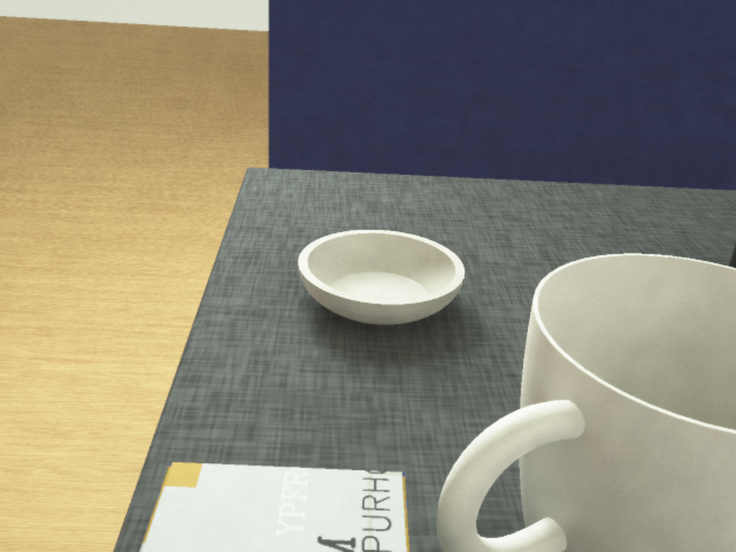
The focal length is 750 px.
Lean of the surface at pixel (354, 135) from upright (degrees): 0 degrees
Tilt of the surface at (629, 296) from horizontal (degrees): 88 degrees
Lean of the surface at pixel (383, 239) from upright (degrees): 13 degrees
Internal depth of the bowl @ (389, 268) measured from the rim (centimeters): 1.7 centimetres
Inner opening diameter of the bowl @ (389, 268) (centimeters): 7.2 centimetres
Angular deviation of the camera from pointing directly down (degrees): 63 degrees
